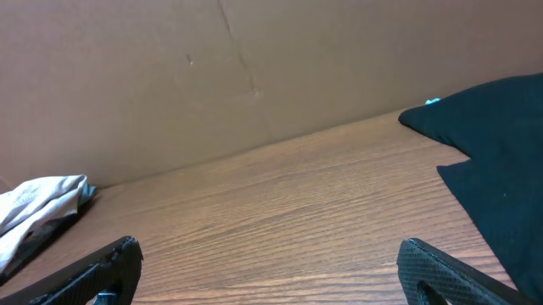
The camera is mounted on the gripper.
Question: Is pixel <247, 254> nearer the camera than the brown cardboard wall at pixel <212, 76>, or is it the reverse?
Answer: Pixel <247, 254>

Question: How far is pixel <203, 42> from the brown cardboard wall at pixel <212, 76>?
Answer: 0.069 m

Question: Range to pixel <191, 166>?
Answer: 0.701 m

